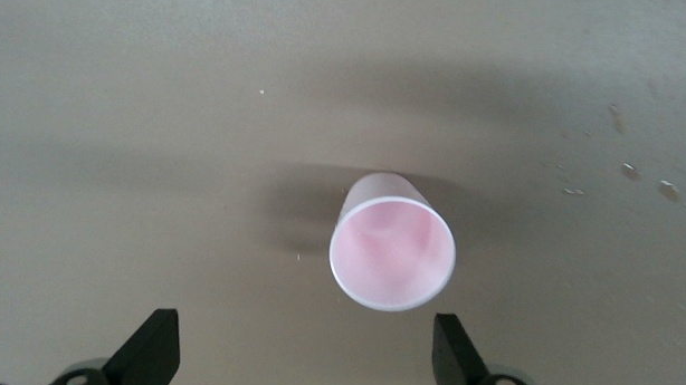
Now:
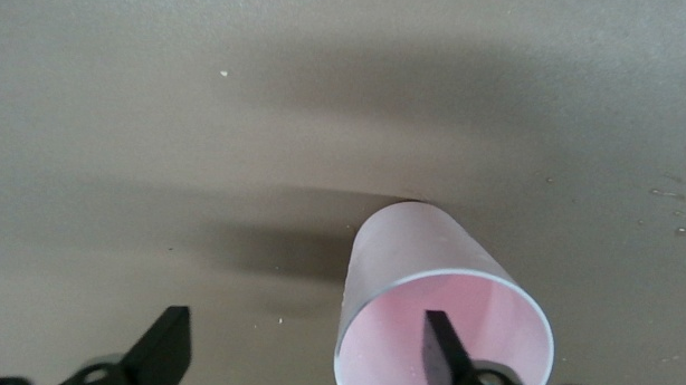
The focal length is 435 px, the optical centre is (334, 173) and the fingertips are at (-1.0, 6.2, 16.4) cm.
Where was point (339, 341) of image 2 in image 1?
[329, 246]
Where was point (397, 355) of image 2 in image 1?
[364, 254]
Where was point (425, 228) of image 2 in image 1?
[386, 184]
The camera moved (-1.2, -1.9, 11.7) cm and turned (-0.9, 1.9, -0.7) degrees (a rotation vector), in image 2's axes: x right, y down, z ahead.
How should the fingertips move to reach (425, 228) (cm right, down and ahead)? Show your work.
Match in image 1: (386, 184)
Lens distortion: small
Without the rotation = (386, 184) rotated by (0.9, -1.9, 0.7) degrees = (371, 178)
Shift in x = 371 - 425 = -54 px
Pixels from centre = 371 - 334 = 37 px
Depth = (focal length × move right - pixels from centre × move ahead) / shift = (435 × (-1.2) - 37 × 11.7) / (-54) = (-522 - 432.9) / (-54) = -954.9 / (-54) = 17.7 cm
Right of the camera = (x - centre x) × depth / focal length = (425 - 334) × 17.7 / 435 = 3.7 cm
Down from the camera = (y - centre y) × depth / focal length = (228 - 173) × 17.7 / 435 = 2.2 cm
Offset = (right, down, depth) - fingertips = (3.7, 2.2, 17.7) - (-1.0, 6.2, 16.4) = (4.7, -4.0, 1.3) cm
If I closed now, would that point be between the fingertips? no
